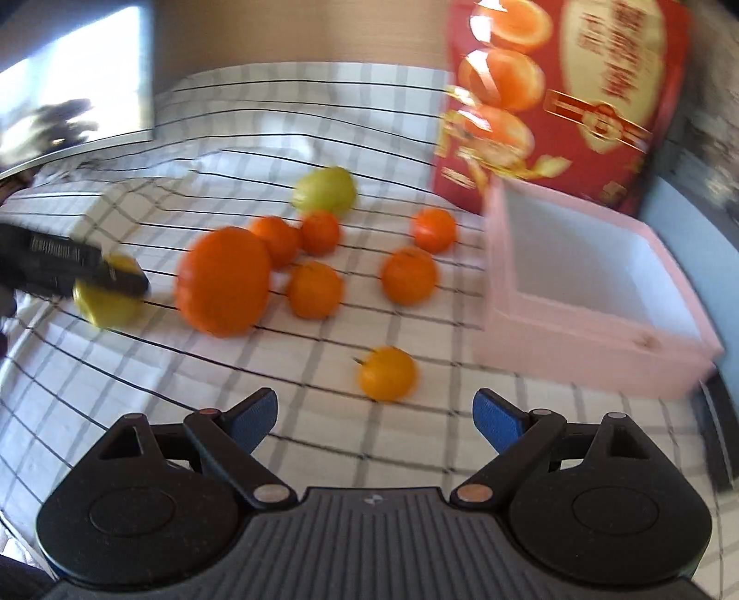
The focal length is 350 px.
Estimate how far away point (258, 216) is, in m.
0.364
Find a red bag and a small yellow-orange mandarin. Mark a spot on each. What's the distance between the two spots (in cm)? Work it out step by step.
Red bag: pixel (568, 93), depth ≈ 25.3 cm
Small yellow-orange mandarin: pixel (386, 373), depth ≈ 19.6 cm
Difference in the image plane ≈ 31.6 cm
Depth difference = 25.3 − 19.6 = 5.7 cm
Straight-line distance = √(difference in the image plane² + depth difference²) = √(31.6² + 5.7²) = 32.1 cm
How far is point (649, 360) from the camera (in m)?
0.185
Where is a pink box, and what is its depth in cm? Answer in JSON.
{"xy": [596, 286], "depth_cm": 30.5}
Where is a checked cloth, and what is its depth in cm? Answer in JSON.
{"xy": [323, 383], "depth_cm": 21.7}
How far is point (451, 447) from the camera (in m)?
0.188
